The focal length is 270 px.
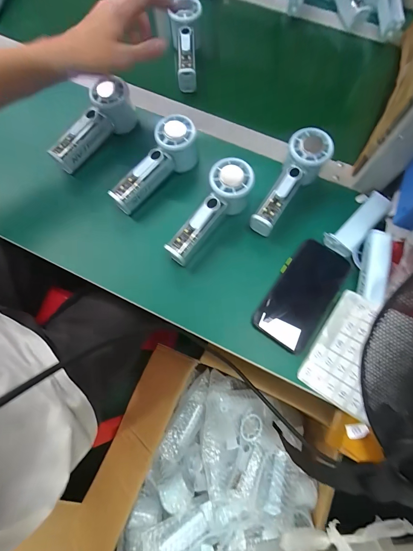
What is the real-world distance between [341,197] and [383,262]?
0.123m

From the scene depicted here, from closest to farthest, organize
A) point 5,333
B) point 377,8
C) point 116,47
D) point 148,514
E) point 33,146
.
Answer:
point 116,47, point 5,333, point 33,146, point 377,8, point 148,514

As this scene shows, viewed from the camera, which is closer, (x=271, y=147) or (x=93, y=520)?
(x=271, y=147)

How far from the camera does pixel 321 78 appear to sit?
1.006 m

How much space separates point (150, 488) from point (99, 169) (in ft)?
2.310

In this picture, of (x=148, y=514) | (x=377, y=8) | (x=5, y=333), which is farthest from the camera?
(x=148, y=514)

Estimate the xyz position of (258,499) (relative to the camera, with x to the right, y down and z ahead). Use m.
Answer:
(0.104, 0.445, 0.530)

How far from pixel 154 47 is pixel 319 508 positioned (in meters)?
0.856

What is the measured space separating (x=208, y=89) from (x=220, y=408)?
96.9 cm

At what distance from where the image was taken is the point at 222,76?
841 mm

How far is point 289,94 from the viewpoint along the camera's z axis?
106.7 cm

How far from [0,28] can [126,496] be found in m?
0.994

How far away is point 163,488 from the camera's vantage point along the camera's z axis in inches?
22.60

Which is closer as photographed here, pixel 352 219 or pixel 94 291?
pixel 352 219

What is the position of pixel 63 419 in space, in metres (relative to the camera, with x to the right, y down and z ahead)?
(-0.202, 0.203, 0.377)

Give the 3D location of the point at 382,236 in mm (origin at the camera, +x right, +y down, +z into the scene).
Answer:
(219, -48, 332)

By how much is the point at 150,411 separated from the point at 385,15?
95.4 centimetres

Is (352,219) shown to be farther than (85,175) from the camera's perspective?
No

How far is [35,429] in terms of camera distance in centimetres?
35.1

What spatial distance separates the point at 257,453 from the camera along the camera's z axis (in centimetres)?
55.0

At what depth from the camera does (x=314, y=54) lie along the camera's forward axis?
877 millimetres

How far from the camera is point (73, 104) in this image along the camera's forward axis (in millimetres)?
380

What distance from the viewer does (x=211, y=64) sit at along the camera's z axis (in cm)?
74.5
